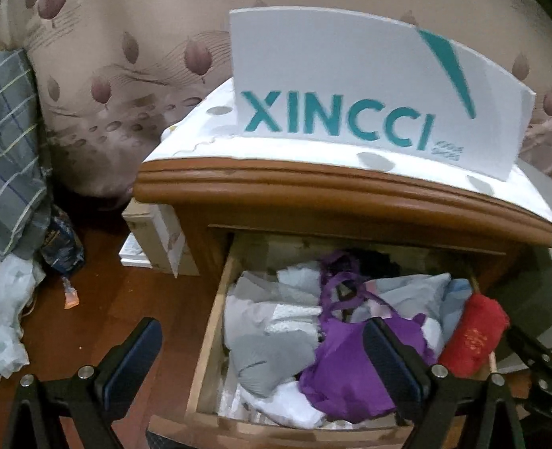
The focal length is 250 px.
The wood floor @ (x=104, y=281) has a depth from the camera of 65.1 centimeters.
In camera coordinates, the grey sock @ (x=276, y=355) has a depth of 20.7 centimeters.
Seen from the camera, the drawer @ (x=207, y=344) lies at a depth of 22.7 centimeters.
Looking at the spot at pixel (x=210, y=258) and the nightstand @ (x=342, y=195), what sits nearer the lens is the nightstand @ (x=342, y=195).
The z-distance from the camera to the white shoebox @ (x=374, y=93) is 16.3 centimeters.
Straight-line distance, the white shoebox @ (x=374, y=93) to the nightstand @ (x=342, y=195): 8.9 centimeters.
